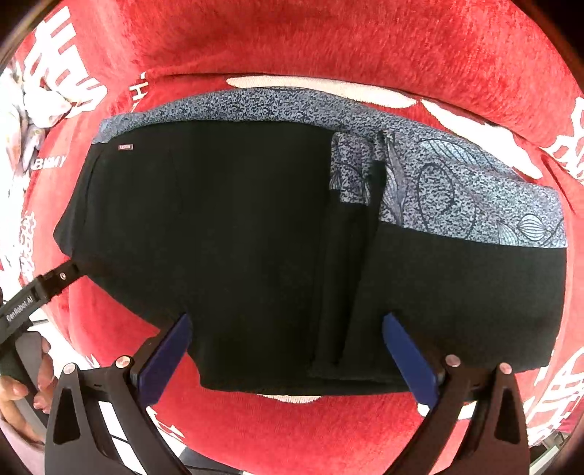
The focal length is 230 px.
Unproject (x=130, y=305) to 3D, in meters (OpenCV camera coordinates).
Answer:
(-0.122, 0.044, 0.140)

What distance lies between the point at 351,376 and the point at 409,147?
141 mm

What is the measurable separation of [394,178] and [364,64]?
0.115m

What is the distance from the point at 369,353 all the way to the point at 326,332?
0.027 m

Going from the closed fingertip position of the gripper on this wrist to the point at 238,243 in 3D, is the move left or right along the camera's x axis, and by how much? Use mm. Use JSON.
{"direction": "left", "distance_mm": 31}

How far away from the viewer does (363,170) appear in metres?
0.122

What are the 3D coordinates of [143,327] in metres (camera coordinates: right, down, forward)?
(-0.132, 0.072, 0.166)

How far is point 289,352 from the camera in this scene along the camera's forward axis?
122 millimetres

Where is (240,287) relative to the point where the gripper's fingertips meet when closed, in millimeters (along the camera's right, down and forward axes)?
(-29, -14, 1)

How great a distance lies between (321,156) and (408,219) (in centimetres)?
6.4

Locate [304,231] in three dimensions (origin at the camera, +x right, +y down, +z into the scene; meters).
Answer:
(0.010, -0.010, 0.128)

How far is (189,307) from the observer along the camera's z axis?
133 mm

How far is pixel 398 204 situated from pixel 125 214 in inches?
7.92

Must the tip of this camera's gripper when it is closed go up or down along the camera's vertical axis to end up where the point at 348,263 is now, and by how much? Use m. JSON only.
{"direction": "up", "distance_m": 0.029}

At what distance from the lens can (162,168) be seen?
0.148 metres

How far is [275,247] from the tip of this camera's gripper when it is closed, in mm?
38

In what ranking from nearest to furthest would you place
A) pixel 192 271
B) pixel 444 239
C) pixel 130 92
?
pixel 444 239
pixel 192 271
pixel 130 92

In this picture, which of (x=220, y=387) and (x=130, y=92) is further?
(x=130, y=92)

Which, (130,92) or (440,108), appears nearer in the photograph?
(440,108)

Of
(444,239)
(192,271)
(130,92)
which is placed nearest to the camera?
(444,239)

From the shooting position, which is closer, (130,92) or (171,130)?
(171,130)

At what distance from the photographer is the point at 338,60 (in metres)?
0.137

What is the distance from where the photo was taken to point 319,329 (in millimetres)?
119

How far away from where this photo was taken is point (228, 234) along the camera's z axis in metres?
0.136

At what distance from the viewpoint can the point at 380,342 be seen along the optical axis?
10.7cm

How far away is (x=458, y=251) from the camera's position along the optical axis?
105 mm

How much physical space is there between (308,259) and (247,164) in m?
0.072
